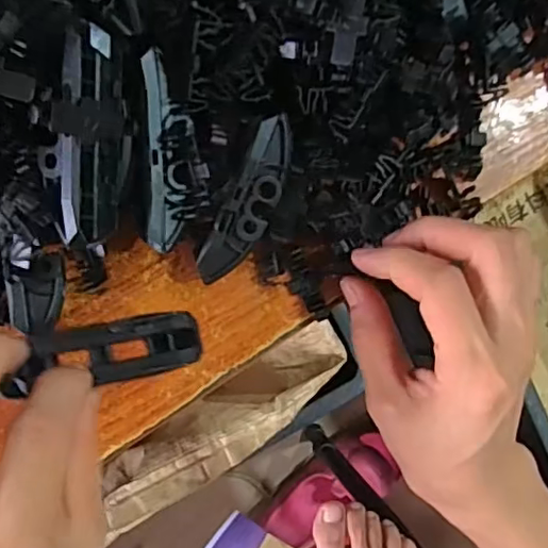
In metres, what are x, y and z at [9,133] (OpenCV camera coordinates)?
(-0.087, -0.046, 0.212)

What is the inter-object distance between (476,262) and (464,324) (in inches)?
0.95

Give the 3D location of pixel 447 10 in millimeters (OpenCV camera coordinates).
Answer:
(74, -111, 272)

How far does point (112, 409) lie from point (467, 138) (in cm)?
19.5

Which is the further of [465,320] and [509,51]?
[509,51]

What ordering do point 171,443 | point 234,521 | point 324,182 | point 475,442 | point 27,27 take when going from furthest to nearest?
1. point 234,521
2. point 171,443
3. point 324,182
4. point 475,442
5. point 27,27

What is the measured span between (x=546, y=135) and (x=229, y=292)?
0.163 metres

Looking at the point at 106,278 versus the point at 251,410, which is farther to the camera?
the point at 251,410

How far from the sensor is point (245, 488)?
2.736 feet

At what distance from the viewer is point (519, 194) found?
832 millimetres

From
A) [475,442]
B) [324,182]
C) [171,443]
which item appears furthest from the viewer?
[171,443]

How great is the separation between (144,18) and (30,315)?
11.5 centimetres

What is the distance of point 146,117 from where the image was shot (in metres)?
0.225

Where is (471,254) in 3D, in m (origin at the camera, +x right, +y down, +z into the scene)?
(0.073, -0.007, 0.227)

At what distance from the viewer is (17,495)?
0.170 metres

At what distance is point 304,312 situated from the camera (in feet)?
0.890

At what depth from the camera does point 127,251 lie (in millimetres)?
264

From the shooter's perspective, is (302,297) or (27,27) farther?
(302,297)

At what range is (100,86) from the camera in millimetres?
218

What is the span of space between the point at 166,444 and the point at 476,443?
30.7 cm

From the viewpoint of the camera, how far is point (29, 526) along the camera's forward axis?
0.170 m

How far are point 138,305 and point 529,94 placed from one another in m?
0.201

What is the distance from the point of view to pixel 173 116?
23.3cm
